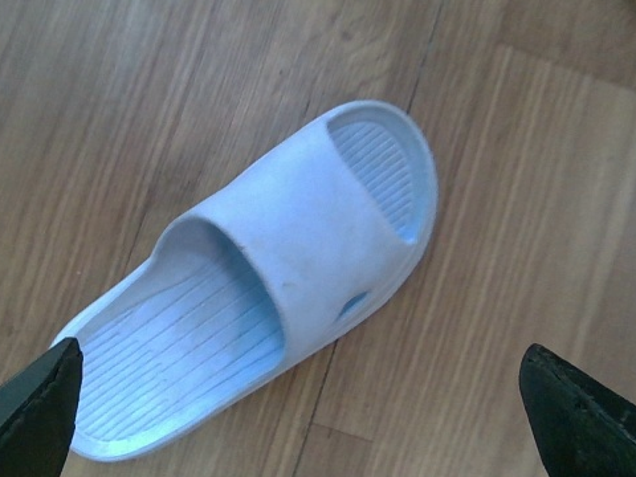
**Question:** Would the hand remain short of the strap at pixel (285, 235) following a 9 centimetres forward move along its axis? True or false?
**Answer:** true

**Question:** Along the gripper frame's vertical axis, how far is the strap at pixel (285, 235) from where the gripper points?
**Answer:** down by 4.5 centimetres

